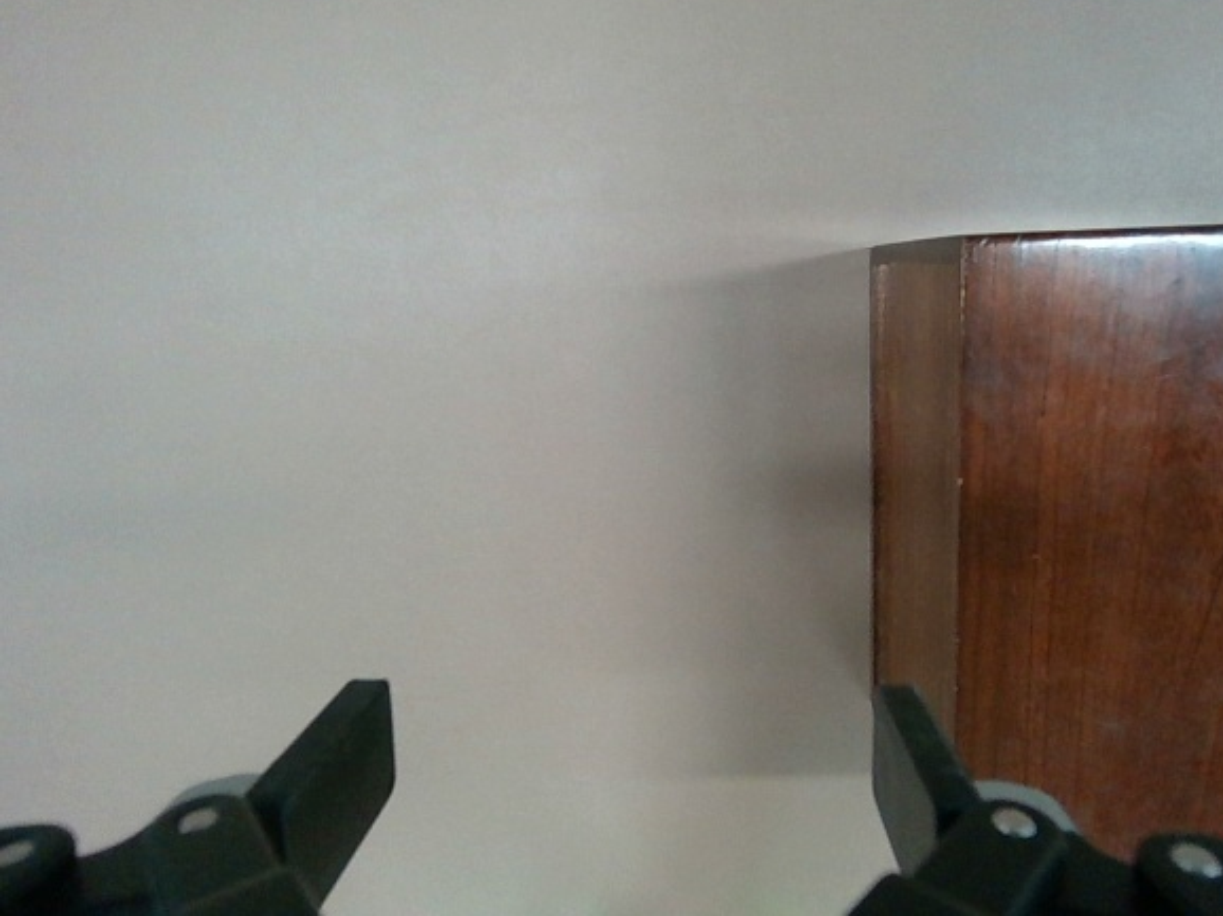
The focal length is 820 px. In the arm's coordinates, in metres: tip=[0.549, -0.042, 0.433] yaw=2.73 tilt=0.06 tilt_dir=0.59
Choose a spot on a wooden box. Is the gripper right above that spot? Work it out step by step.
Wooden box: pixel (1116, 409)
Going straight down, the gripper lands at: (690, 417)
Error right in the image ≈ 0.204 m
Error up in the image ≈ 0.032 m
Image right, in the arm's axes = (cos(yaw), sin(yaw)) = (cos(2.73), sin(2.73)) = (-0.916, 0.400)
Image up, in the arm's axes = (-sin(yaw), cos(yaw)) = (-0.400, -0.916)
Move = error right × image right + error up × image up = 0.204 × (-0.916, 0.400) + 0.032 × (-0.400, -0.916) = (-0.200, 0.052) m
New position = tip + move = (0.549, -0.042) + (-0.200, 0.052) = (0.349, 0.010) m
Length of the move = √((-0.200)² + 0.052²) = 0.207 m
Lined up (within 0.02 m)? 0.207 ≥ 0.02, so no
